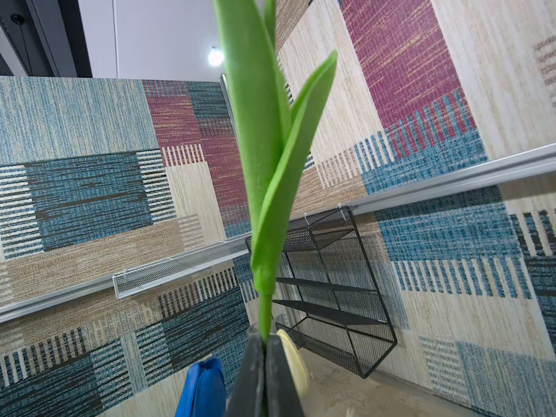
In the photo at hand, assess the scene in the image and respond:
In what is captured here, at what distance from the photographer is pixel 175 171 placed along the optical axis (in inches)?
30.94

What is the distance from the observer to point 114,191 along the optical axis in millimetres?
686

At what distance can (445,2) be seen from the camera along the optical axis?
377 millimetres

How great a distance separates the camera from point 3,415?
1.655 feet

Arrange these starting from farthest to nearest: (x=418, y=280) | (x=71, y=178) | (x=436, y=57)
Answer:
1. (x=71, y=178)
2. (x=418, y=280)
3. (x=436, y=57)

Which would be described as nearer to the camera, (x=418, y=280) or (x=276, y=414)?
(x=276, y=414)

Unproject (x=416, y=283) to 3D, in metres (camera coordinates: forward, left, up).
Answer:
(0.529, -0.280, -0.144)

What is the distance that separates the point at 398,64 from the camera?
447 millimetres

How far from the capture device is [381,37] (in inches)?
17.96

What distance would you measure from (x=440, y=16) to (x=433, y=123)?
143mm

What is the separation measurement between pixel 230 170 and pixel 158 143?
247 mm

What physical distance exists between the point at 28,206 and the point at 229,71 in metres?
0.782

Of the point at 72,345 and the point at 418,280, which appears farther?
the point at 72,345

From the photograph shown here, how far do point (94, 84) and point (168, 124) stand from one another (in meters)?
0.219

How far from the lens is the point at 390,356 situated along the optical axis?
60.9 cm

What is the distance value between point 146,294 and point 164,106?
0.554 metres

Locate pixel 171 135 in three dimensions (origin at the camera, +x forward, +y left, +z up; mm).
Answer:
(798, 349, 221)

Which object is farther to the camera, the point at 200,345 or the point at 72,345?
the point at 200,345

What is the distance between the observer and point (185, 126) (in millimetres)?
828

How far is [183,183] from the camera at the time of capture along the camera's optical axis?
0.793 metres

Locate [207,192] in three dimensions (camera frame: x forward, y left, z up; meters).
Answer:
(0.832, 0.238, 0.049)

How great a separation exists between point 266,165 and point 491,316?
0.527 m

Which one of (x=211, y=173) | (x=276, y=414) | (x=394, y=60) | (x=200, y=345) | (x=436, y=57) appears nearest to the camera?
(x=276, y=414)
